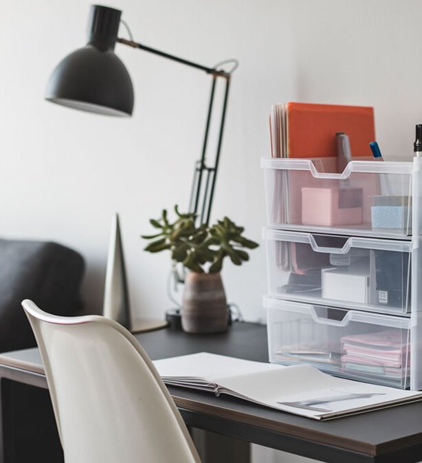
- Straight-line distance, the orange notebook near x=325, y=127 to the ceramic planter pot near x=204, y=304 in centimetres?
= 49
- Straight-line distance, the pink box near x=332, y=206 to the clear plastic drawer organizer near x=340, y=197 in centimetres?
= 2
- Straight-line distance, the spot at pixel x=81, y=124 to the spot at pixel x=175, y=79 in centimetres?
= 37
- Straight-line distance, the spot at pixel x=23, y=114 to the spot at pixel x=77, y=68 in centimetres?
= 83
- Which one is farther, camera-wise: the ceramic planter pot near x=204, y=304 or the pink box near x=332, y=206?
= ceramic planter pot
- Tell me the distance from the camera to the orange notebook near x=325, y=127. Give it in centimetres.
= 210
